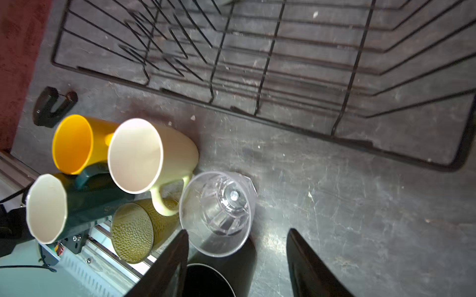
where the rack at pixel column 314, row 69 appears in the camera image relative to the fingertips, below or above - Above.
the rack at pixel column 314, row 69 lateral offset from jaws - 11.3 cm right.
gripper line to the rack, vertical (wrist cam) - 7.2 cm up.
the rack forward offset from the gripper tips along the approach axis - 20.0 cm.
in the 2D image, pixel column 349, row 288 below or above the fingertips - Below.
